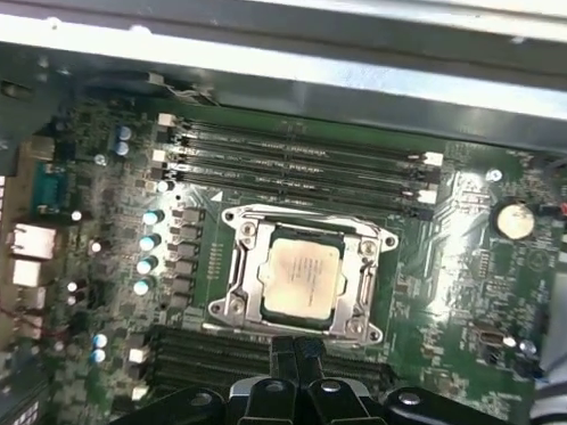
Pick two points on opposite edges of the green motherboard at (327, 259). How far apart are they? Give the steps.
Physical span ≈ 29.7 cm
Edges: (57, 269), (557, 252)
Span in pixels = √((557 - 57)² + (269 - 252)²) = 500 px
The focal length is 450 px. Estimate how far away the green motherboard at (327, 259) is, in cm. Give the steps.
Depth = focal length × physical span / span in pixels = 450 × 29.7 / 500 = 26.7 cm
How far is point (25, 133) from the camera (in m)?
0.22
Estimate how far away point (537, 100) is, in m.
0.11
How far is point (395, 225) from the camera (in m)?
0.26
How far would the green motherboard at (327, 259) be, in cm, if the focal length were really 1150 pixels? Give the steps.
Depth = focal length × physical span / span in pixels = 1150 × 29.7 / 500 = 68.3 cm
